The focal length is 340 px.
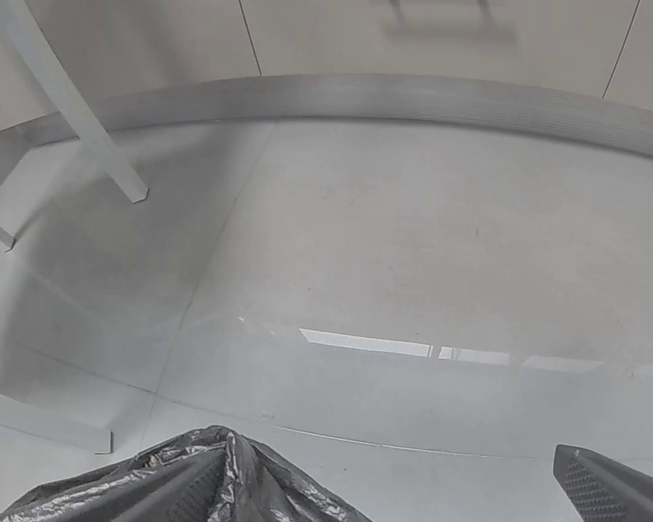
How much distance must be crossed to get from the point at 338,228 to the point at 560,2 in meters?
0.364

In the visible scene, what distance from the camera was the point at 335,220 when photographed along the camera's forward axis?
0.431m

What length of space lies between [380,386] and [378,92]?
0.421m

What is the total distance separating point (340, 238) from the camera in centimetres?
41.4

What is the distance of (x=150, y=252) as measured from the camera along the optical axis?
0.464 m

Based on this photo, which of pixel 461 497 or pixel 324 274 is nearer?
pixel 461 497

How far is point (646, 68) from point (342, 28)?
37.2 centimetres

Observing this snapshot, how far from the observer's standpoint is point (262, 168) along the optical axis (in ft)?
1.692

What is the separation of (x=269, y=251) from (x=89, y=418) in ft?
0.962

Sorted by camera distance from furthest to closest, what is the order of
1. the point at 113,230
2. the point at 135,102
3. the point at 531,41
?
the point at 135,102, the point at 113,230, the point at 531,41

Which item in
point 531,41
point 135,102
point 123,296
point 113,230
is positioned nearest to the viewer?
point 531,41

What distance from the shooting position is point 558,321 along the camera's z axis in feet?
0.996

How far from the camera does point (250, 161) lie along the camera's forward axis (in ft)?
1.743

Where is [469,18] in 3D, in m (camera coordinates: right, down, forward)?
(0.149, -0.274, 0.318)

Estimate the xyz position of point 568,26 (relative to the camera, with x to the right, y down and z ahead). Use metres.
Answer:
(0.254, -0.266, 0.281)

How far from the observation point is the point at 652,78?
27.6 centimetres

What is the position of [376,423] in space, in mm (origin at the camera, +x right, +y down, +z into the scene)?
(42, 147, 290)

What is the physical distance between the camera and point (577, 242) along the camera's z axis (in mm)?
348

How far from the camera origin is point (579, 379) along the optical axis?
26.7 centimetres

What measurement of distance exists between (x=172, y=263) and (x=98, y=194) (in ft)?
0.911

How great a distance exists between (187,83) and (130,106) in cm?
23.2

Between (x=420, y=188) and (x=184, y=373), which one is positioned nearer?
(x=184, y=373)
